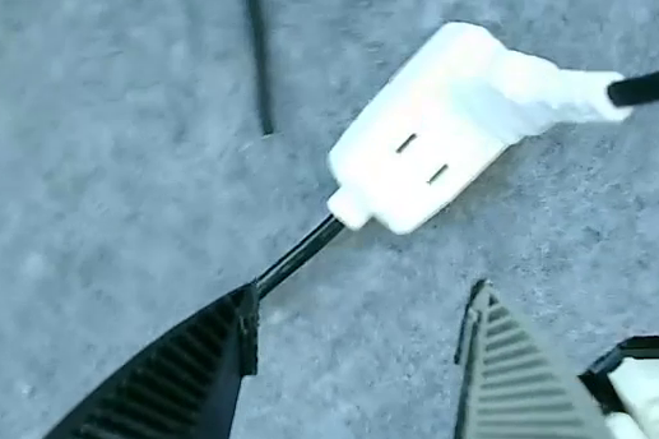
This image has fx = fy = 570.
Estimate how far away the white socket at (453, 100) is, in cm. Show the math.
Actual span ≈ 3.3 cm
Opposite edges: (424, 45), (487, 164)
Apparent span = √((487 - 424)² + (164 - 45)²) = 135 px
Distance = focal length × actual span / apparent span = 570 × 3.3 / 135 = 13.9 cm
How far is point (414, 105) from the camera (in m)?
0.138
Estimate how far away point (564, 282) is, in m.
0.180
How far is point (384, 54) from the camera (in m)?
0.149
